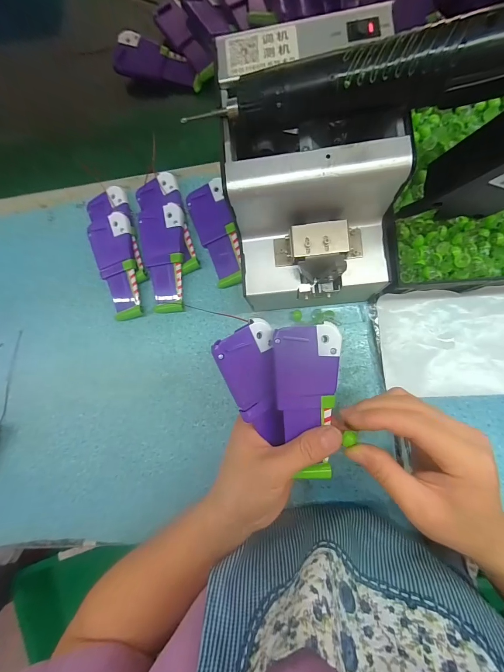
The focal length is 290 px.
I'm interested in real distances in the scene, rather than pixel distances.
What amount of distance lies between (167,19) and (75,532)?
2.175 feet

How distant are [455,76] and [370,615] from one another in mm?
338

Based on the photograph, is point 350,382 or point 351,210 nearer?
point 351,210

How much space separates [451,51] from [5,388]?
1.680 ft

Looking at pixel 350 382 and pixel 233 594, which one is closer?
pixel 233 594

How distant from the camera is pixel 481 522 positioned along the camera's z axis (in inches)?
7.39

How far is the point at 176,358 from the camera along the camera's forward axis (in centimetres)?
34.2

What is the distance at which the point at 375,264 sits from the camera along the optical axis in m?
0.245

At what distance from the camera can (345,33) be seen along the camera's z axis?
19.9cm

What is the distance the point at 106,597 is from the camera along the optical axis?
0.264 meters

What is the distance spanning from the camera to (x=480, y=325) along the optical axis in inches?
11.96

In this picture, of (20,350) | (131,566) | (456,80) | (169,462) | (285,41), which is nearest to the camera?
(456,80)

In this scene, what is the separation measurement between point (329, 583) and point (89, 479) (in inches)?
11.29

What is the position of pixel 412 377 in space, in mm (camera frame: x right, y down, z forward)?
(165, 42, 299)

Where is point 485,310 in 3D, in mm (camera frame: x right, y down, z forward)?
(244, -27, 305)

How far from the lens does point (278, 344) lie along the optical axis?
0.223 m

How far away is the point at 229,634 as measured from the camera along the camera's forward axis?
193 mm

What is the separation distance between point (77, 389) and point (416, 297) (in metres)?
0.413

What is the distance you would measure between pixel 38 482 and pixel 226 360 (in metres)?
0.317

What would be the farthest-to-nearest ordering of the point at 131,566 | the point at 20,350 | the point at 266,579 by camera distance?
the point at 20,350, the point at 131,566, the point at 266,579

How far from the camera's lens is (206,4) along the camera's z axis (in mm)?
372

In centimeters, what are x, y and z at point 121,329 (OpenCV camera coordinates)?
(-16.1, -0.8, 36.0)
